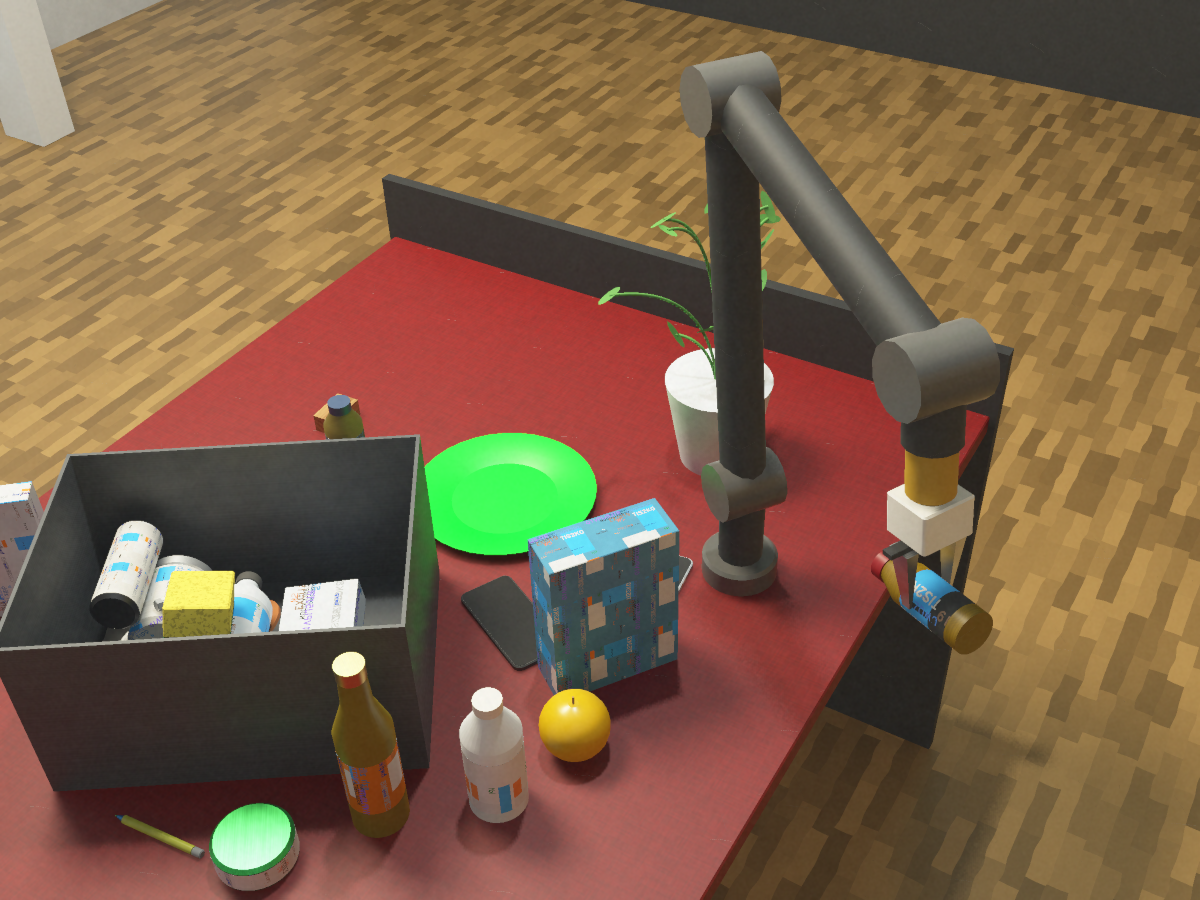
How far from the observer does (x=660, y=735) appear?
57.36 inches

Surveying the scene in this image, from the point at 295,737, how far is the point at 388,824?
5.28 inches

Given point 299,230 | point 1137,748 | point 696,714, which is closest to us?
point 696,714

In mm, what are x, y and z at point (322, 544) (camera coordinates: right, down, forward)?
(-337, 115, 1617)

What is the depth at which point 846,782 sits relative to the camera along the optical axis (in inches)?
90.03

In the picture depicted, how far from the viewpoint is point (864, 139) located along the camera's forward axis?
414.9 cm

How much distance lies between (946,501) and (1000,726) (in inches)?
53.81

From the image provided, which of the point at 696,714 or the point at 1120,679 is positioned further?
the point at 1120,679

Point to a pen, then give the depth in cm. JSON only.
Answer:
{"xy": [161, 836], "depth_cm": 136.3}

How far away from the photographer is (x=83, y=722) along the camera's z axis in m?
1.354

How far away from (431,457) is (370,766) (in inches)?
24.45

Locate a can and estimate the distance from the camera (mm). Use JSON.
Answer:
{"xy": [254, 846], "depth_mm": 1320}

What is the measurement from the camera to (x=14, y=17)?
402.0 cm

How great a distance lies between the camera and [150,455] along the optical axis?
4.975 ft

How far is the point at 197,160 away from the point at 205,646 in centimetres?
319.0

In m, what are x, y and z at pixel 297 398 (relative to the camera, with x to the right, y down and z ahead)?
(-0.443, -0.075, 1.952)

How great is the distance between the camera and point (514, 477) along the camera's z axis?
1795mm

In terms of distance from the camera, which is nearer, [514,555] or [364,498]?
[364,498]

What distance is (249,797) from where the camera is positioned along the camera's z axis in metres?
1.408
